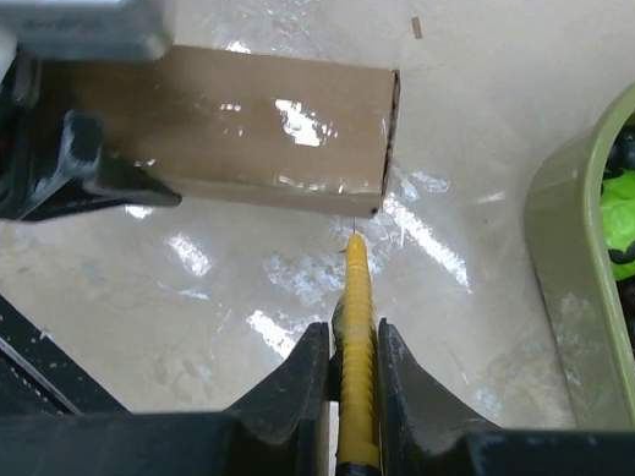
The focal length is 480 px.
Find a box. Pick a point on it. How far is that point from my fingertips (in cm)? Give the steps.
Where the fingertips would meet: pixel (353, 330), depth: about 14.9 cm
Box: pixel (246, 127), depth: about 22.3 cm
Ahead = object depth - fingertip depth = 22.3 - 14.9 = 7.4 cm
Right of the fingertips: about -5.1 cm
Down from the fingertips: about -8.5 cm
Distance = sqrt(ahead^2 + right^2 + down^2) = sqrt(7.4^2 + (-5.1)^2 + (-8.5)^2) = 12.4 cm
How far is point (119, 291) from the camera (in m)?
0.42
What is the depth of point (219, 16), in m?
0.40
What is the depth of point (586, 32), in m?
0.40
